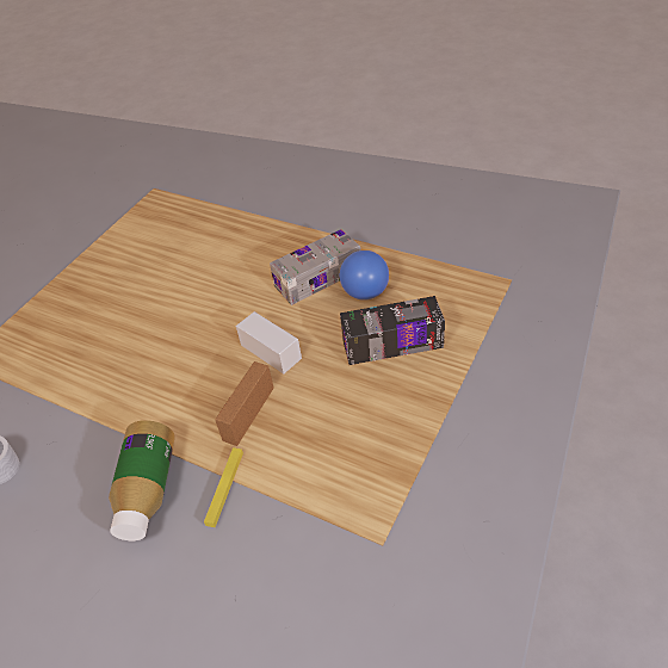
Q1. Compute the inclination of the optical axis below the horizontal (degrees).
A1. 46 degrees.

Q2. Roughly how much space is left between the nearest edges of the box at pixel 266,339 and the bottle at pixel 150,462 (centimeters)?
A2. 13.0 centimeters.

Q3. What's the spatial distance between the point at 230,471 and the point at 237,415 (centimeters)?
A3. 5.3 centimeters.

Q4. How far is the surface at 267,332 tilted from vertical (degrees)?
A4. 90 degrees.

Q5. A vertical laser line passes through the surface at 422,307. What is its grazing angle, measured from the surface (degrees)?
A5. 90 degrees.

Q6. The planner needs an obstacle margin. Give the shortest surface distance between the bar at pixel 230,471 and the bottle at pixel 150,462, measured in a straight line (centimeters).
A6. 4.2 centimeters.

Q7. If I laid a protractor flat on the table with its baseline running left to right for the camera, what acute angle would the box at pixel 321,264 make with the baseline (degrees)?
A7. 33 degrees.

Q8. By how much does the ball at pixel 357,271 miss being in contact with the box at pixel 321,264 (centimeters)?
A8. 0.8 centimeters.

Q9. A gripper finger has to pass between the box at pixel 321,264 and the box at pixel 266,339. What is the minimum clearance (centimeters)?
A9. 5.2 centimeters.

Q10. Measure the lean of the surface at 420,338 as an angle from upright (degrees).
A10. 0 degrees.

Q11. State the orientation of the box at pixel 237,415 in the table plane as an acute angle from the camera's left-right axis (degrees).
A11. 66 degrees.

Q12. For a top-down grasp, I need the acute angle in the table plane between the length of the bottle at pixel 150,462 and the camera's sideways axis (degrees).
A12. 90 degrees.

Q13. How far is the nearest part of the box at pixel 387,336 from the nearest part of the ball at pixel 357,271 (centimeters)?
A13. 3.9 centimeters.

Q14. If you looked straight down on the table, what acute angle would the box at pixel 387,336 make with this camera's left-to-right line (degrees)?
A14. 10 degrees.

